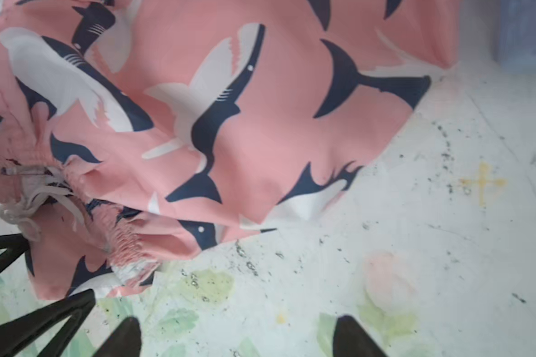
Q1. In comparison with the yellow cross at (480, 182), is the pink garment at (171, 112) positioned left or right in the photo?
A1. left

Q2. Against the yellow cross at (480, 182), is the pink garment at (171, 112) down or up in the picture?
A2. up

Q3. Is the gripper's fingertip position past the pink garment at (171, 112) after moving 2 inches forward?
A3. no

